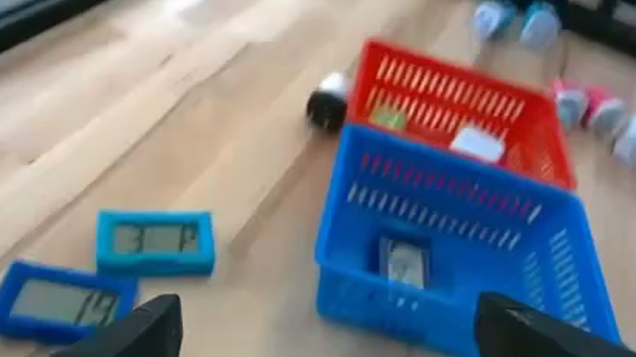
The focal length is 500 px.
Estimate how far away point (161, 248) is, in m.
0.270
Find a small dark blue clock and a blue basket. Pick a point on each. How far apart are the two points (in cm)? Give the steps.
Small dark blue clock: at (53, 303), depth ≈ 23.6 cm
Blue basket: at (495, 223), depth ≈ 32.6 cm
Difference across the image ≈ 25.0 cm
Depth difference = 32.6 - 23.6 = 9.0 cm
Distance = sqrt(difference across the image^2 + depth difference^2) = sqrt(25.0^2 + 9.0^2) = 26.6 cm
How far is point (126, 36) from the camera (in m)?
0.416
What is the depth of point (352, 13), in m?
0.531
